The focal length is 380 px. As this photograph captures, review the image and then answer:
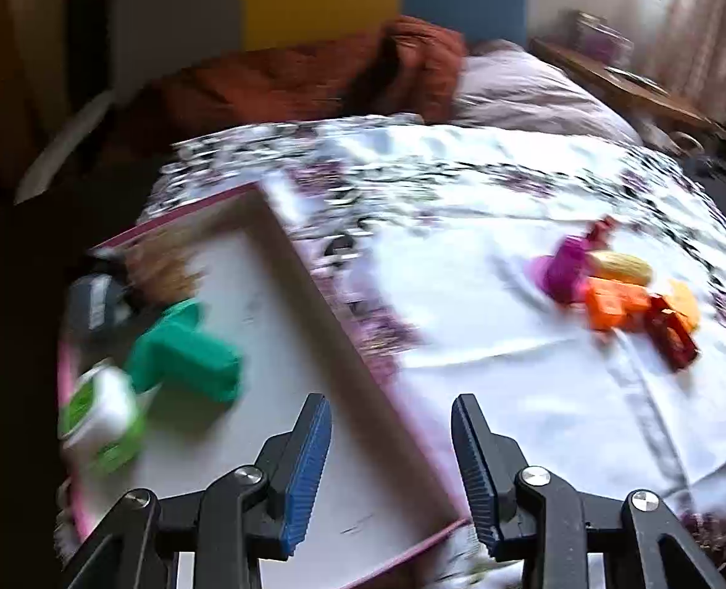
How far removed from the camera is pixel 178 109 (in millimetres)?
590

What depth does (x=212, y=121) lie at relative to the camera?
1.857 feet

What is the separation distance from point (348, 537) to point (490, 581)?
0.078m

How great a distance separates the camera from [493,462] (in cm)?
7.9

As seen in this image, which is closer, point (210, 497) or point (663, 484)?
point (210, 497)

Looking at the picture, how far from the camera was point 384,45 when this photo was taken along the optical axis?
2.063 feet

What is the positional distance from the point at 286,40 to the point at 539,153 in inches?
26.42

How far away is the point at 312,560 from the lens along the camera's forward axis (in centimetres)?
15.7

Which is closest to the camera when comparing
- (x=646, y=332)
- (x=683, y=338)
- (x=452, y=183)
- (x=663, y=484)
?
(x=663, y=484)

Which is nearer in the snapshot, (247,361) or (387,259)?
(247,361)

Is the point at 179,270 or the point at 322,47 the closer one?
the point at 179,270

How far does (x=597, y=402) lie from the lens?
215 millimetres

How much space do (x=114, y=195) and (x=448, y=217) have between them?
1.234 ft

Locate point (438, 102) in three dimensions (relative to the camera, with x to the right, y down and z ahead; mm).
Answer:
(131, -346, 612)

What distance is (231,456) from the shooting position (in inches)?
7.59

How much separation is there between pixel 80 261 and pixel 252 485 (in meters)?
0.247

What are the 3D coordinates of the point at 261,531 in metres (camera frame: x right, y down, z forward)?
(-0.021, 0.047, 0.064)

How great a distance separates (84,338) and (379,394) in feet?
0.666

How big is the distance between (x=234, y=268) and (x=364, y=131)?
0.260 m

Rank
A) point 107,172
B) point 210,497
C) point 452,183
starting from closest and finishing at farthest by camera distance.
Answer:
point 210,497
point 452,183
point 107,172

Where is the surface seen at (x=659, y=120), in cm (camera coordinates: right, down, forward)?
(96.8, -59.2, 87.4)

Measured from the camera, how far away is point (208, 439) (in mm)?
198

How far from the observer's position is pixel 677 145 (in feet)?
2.857
